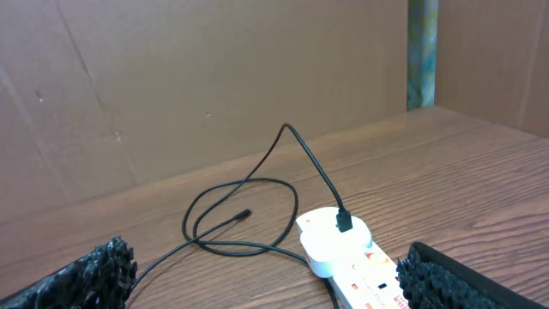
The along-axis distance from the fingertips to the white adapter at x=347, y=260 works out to 13 cm.
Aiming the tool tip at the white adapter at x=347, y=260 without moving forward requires 7 cm right and 14 cm down.
